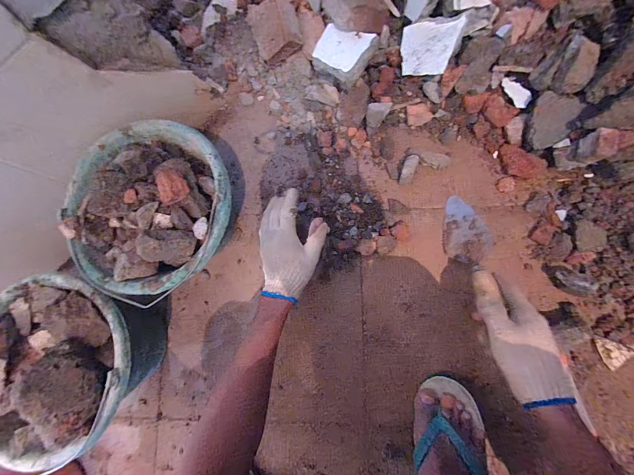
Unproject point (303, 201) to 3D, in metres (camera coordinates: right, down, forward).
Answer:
(-0.028, -0.076, 0.558)

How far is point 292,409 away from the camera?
0.503 meters

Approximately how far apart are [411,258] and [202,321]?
0.435 metres

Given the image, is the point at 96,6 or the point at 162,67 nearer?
the point at 96,6

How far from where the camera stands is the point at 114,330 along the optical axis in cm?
38.4

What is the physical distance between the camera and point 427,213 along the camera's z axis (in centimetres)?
53.1

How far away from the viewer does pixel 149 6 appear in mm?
595

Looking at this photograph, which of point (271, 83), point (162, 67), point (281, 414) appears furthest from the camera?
point (271, 83)

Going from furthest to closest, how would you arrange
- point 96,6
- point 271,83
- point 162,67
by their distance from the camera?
point 271,83 > point 162,67 > point 96,6

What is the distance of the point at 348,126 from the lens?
0.560 m

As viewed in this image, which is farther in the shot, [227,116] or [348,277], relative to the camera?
[227,116]

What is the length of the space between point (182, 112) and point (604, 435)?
0.946 metres

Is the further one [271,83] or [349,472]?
[271,83]

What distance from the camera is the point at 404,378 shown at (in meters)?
0.499

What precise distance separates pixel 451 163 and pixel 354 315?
14.11 inches

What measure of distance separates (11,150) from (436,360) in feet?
2.477

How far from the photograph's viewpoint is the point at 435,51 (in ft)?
1.479

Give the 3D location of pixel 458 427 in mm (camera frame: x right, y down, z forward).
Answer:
(234, 314, 444)

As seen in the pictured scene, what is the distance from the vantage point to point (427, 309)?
0.511 metres

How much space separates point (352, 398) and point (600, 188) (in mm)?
581

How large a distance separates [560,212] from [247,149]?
62.6 cm

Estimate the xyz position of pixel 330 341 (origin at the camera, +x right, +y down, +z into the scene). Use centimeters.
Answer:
(2.6, 20.1, 51.9)

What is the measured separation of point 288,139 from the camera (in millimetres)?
576
